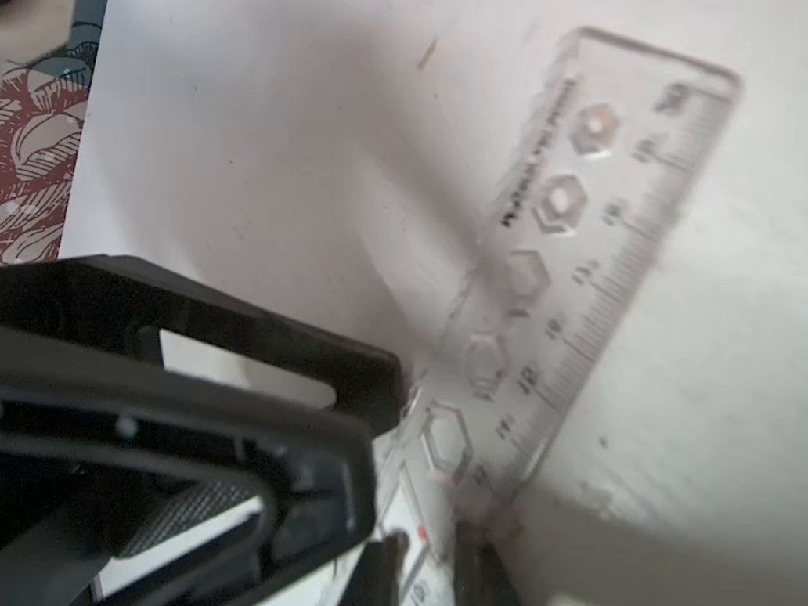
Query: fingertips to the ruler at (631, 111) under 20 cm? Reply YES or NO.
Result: YES
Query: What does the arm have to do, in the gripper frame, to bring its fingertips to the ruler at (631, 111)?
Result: right by 3.1 cm, up by 7.2 cm, forward by 1.8 cm
